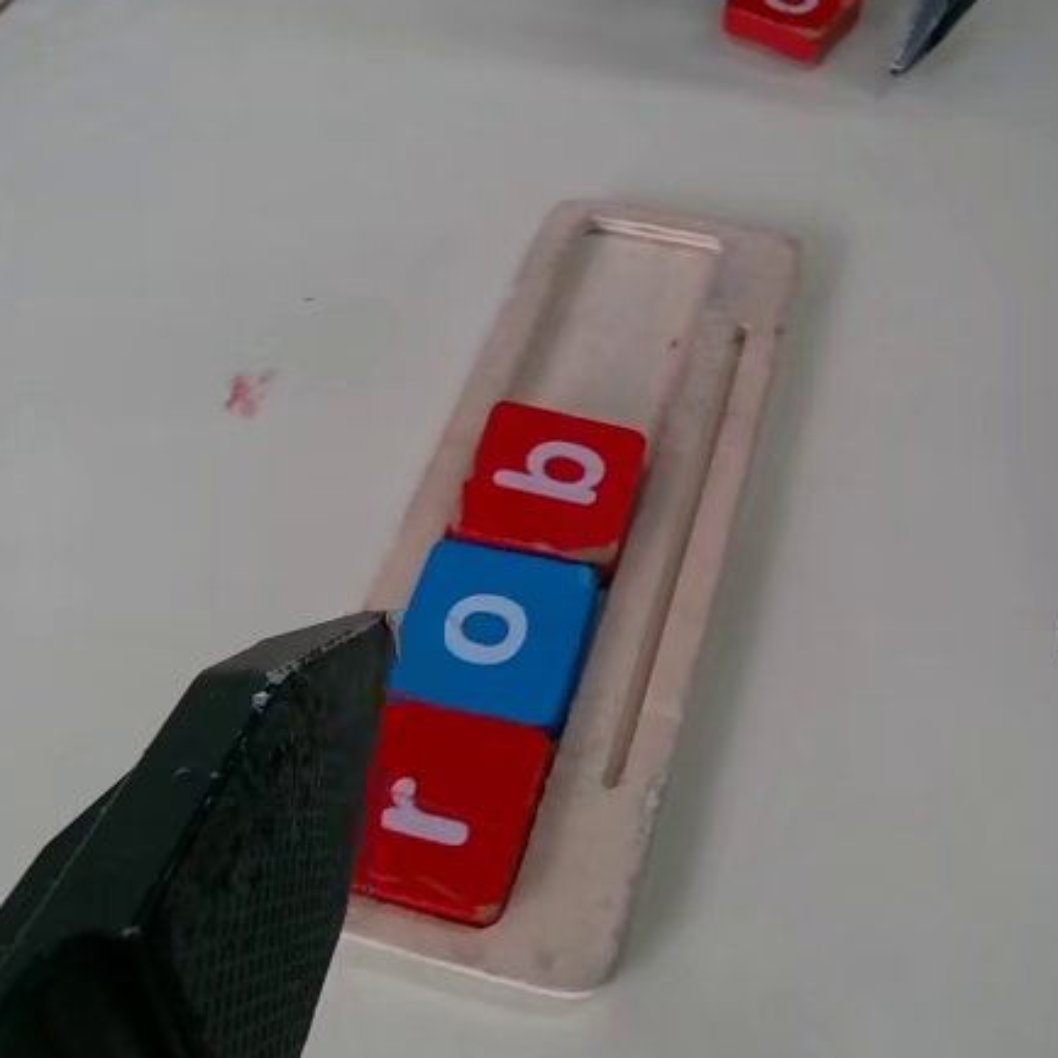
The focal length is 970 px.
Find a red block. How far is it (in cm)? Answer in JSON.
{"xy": [550, 487], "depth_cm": 17.8}
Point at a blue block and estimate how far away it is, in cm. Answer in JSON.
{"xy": [497, 626], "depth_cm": 16.5}
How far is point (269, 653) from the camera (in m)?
0.082
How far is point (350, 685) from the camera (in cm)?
9.0
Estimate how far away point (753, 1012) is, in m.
0.151
